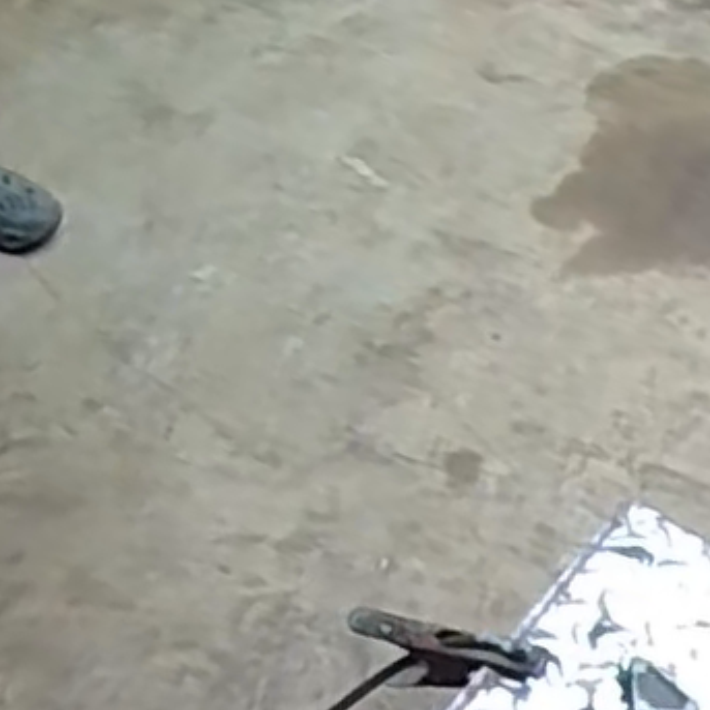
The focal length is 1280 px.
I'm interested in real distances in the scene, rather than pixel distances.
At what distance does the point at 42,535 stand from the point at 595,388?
2.097 ft

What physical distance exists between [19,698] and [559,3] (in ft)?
4.374

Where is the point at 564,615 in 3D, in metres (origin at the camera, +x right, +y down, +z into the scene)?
(0.150, 0.187, 0.916)

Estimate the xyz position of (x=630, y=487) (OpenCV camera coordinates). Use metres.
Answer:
(0.295, 0.143, 1.384)

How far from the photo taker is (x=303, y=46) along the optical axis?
1849 mm

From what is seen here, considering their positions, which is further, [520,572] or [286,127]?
[286,127]

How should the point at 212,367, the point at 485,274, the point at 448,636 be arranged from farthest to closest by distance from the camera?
the point at 485,274 > the point at 212,367 > the point at 448,636

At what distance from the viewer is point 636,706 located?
2.826 ft

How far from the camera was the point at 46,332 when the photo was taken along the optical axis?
146.6cm

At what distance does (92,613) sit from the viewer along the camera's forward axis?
3.970ft

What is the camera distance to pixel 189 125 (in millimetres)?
1774

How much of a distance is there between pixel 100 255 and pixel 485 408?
50.7cm

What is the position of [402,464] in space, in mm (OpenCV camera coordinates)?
(51, 119, 1378)

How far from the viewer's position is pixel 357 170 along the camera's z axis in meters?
1.697

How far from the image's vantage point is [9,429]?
52.69 inches

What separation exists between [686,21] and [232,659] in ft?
4.095

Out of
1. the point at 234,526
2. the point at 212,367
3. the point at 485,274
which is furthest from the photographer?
the point at 485,274

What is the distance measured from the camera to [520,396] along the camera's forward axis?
4.777 ft

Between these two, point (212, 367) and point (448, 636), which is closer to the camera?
point (448, 636)

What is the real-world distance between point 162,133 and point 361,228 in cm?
33.4

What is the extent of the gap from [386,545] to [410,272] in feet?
1.343

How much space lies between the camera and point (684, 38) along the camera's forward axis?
75.97 inches

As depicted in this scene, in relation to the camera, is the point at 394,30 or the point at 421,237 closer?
the point at 421,237
